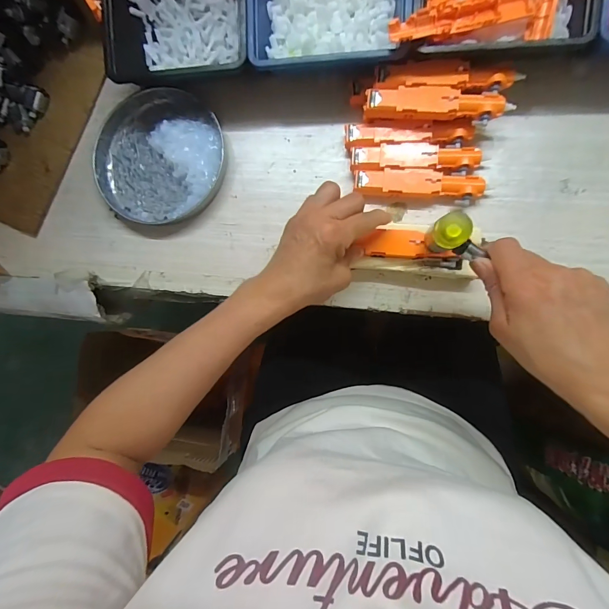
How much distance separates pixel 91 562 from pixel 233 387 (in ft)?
1.59

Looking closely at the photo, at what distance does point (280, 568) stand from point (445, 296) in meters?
0.26

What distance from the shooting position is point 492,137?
340 mm

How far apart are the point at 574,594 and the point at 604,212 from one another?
12.22 inches

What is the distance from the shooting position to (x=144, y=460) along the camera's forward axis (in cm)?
27.7

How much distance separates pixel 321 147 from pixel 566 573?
0.38 m

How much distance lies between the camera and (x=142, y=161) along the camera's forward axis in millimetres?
387

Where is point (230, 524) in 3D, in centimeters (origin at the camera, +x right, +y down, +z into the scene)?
(-4.1, 12.1, 19.0)

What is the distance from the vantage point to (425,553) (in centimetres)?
18.0

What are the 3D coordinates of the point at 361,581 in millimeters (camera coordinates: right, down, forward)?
(29, 141, 175)

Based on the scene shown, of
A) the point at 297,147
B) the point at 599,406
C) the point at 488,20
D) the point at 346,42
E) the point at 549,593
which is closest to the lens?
the point at 549,593

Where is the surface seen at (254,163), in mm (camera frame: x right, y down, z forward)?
(-54, -152, 373)

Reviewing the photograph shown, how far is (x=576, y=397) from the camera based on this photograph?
22.0cm

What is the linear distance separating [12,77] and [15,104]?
2.6cm

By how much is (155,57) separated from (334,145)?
0.22 m

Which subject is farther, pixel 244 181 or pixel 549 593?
pixel 244 181

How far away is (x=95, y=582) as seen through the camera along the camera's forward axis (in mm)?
174

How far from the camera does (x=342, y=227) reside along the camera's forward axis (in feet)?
0.87

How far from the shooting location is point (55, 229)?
39.5 cm

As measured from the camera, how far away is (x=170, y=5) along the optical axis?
0.37 meters

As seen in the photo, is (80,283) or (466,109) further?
(80,283)

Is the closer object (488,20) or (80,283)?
(488,20)

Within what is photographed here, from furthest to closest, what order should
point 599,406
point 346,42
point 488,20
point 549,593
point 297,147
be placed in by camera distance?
point 297,147 > point 346,42 > point 488,20 > point 599,406 > point 549,593
